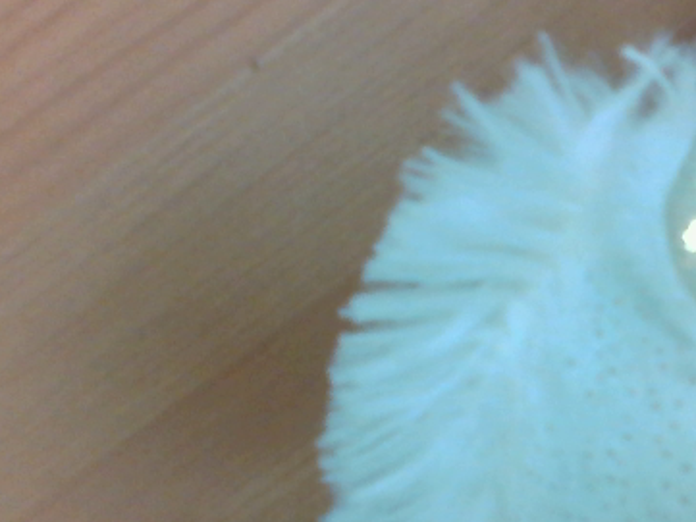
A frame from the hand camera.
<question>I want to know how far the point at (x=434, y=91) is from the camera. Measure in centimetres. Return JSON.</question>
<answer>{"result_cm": 13.4}</answer>
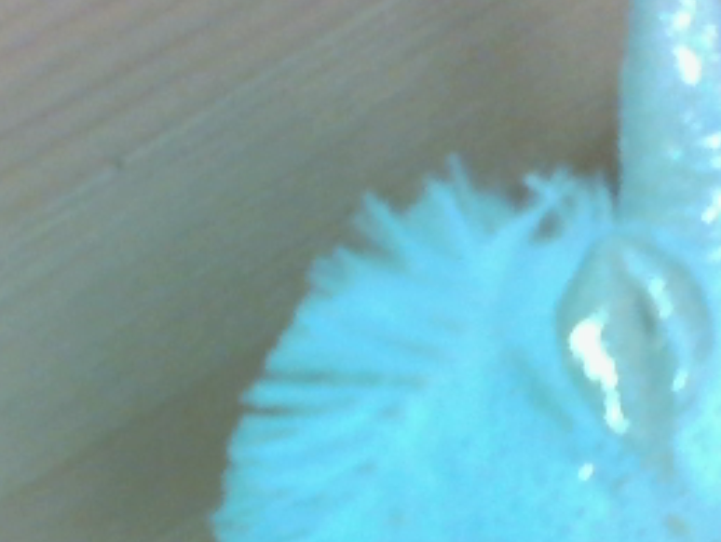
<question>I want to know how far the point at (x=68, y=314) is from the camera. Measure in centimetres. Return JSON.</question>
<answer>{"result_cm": 19.5}</answer>
